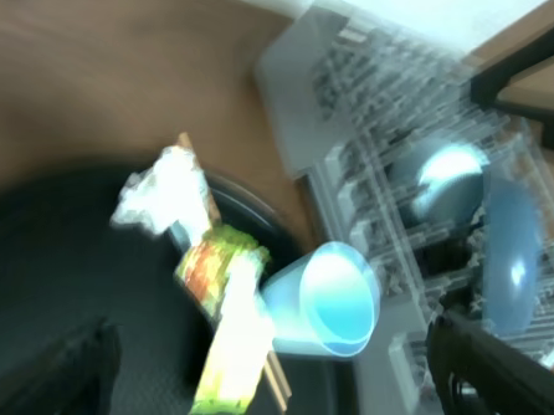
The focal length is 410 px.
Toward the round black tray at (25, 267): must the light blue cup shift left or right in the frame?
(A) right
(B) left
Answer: (B) left
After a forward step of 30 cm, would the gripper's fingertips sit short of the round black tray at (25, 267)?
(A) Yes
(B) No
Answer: (B) No
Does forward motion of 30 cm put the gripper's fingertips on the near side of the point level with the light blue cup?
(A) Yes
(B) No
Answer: (B) No
